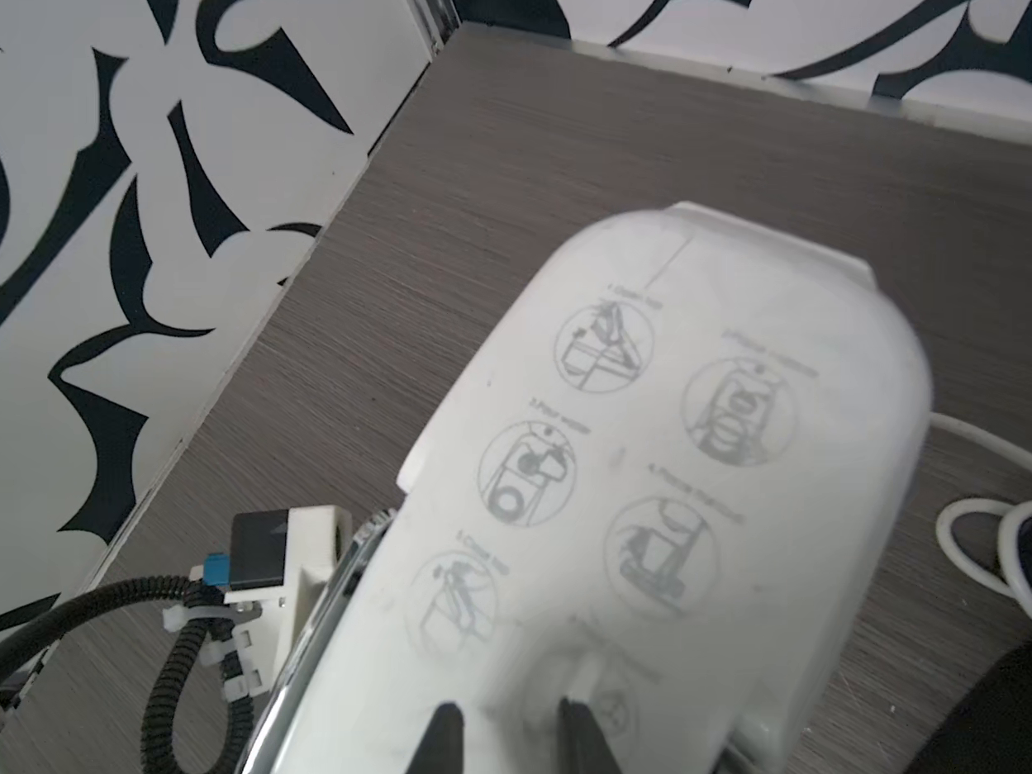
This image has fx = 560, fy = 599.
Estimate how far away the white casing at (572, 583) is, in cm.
11.1
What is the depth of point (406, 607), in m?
0.119
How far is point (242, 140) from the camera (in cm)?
48.1
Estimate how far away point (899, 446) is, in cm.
10.9
